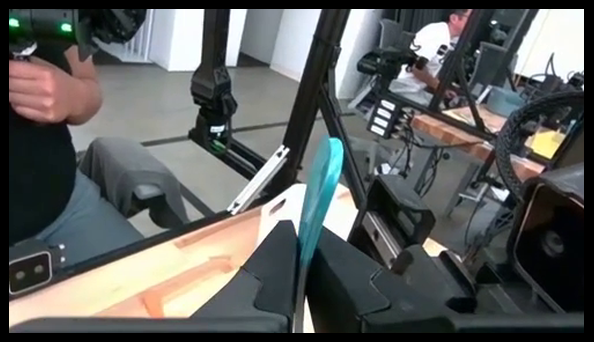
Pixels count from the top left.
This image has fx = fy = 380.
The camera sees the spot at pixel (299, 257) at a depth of 9 centimeters.
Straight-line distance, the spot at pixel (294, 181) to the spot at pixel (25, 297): 45 centimeters.
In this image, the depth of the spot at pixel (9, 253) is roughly 37 centimeters.
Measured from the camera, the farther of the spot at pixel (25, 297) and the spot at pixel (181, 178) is the spot at pixel (181, 178).
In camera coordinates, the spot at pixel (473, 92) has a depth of 217 centimeters.
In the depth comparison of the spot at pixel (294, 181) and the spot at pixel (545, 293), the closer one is the spot at pixel (545, 293).
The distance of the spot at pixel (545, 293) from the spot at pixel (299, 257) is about 10 centimeters.
